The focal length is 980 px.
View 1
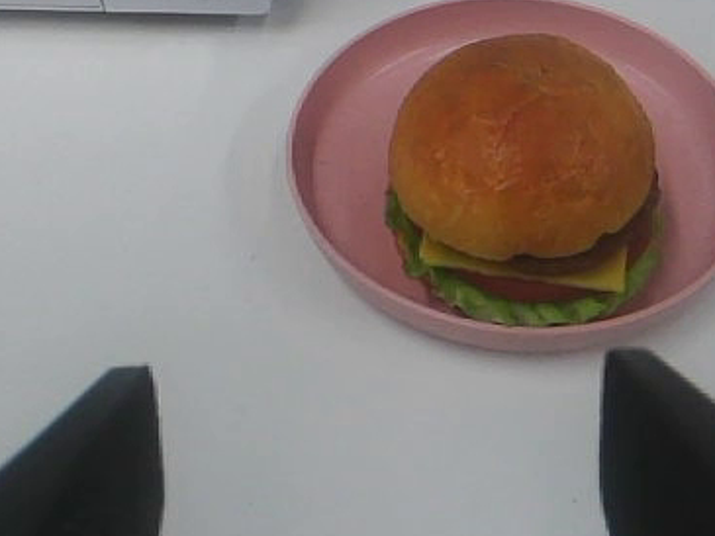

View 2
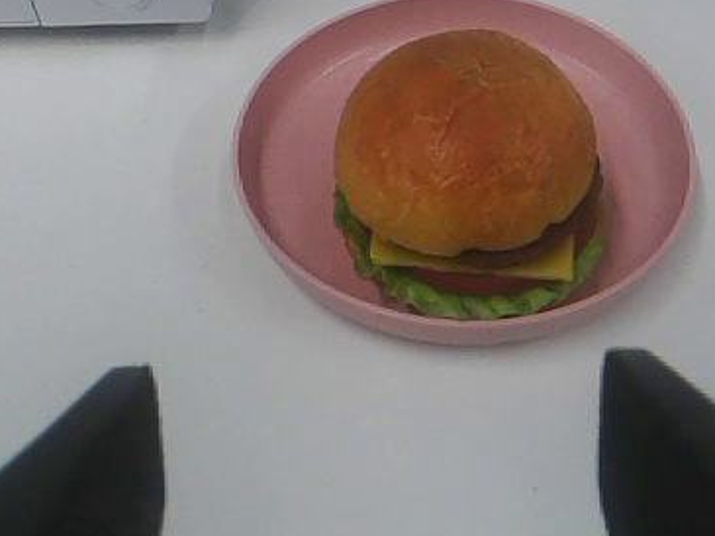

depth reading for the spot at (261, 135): 18 inches
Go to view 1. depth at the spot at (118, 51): 21 inches
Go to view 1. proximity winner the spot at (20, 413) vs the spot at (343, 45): The spot at (20, 413)
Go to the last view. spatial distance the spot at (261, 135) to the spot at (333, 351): 5 inches
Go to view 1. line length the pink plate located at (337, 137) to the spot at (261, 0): 4 inches
